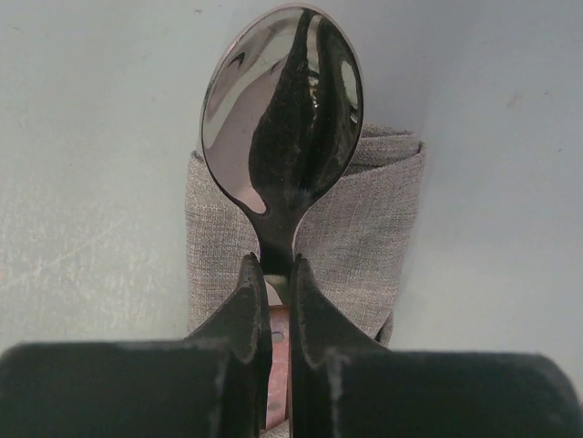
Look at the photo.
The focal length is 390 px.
Query: How far back from the lens is the spot at pixel column 195, row 228?
(A) 31.9 inches
(B) 14.7 inches
(C) 6.8 inches
(D) 69.2 inches
Result: C
Query: Find the depth of the spot at pixel column 467, row 63.
(A) 2.1 inches
(B) 6.2 inches
(C) 3.6 inches
Result: B
Query: Which one is less deep in the scene, the spot at pixel column 269, row 254 or the spot at pixel column 314, row 46?
(A) the spot at pixel column 314, row 46
(B) the spot at pixel column 269, row 254
Result: A
Query: What depth would a depth sensor at the camera report for the spot at pixel column 577, row 76?
(A) 4.5 inches
(B) 6.3 inches
Result: B
Query: What is the distance between the spot at pixel column 314, row 46 and the spot at pixel column 274, row 121, measured point to point?
(A) 1.7 inches
(B) 0.9 inches
(C) 0.5 inches
Result: B
Query: Of the spot at pixel column 220, row 213 and the spot at pixel column 274, row 121, which lies nearer to the camera?
(A) the spot at pixel column 274, row 121
(B) the spot at pixel column 220, row 213
Result: A
Query: Based on this photo, what's the distance between the spot at pixel column 577, row 76 and the spot at pixel column 269, row 254?
(A) 8.9 inches
(B) 3.7 inches
(C) 5.7 inches
Result: C
